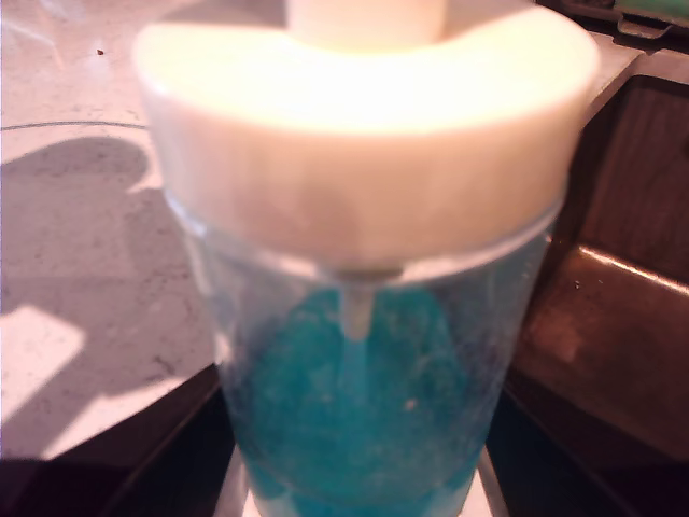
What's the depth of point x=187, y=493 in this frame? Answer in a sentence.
From where the picture was taken, point x=187, y=493 is about 9.5 cm away.

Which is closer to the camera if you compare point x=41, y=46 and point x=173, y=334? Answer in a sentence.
Comparing point x=41, y=46 and point x=173, y=334, the smaller distance from the camera belongs to point x=173, y=334.

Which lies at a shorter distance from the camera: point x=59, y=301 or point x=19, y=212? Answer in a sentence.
Checking point x=59, y=301 against point x=19, y=212, the one with less depth is point x=59, y=301.

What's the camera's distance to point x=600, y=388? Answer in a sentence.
The distance between the lens and point x=600, y=388 is 43.8 cm.

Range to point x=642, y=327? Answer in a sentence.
Seen from the camera, point x=642, y=327 lies at a depth of 47.8 cm.

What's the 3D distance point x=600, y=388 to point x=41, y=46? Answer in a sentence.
Point x=600, y=388 and point x=41, y=46 sit about 56.7 cm from each other.

